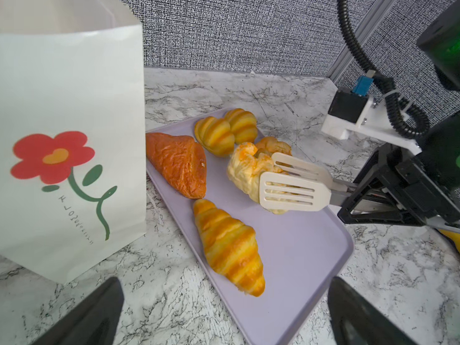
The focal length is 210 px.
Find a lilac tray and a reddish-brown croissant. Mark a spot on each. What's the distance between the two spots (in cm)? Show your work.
Lilac tray: pixel (303, 253), depth ≈ 35.9 cm
Reddish-brown croissant: pixel (178, 162), depth ≈ 33.6 cm
Gap in the image plane ≈ 25.2 cm
Depth gap = 35.9 - 33.6 = 2.3 cm
Straight-line distance = √(gap in the image plane² + depth gap²) = √(25.2² + 2.3²) = 25.3 cm
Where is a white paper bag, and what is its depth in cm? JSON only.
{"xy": [27, 106], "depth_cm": 9.0}
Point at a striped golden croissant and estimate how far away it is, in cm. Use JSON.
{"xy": [229, 246], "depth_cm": 28.3}
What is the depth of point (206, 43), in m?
0.569
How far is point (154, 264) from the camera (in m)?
0.290
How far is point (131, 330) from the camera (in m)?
0.245
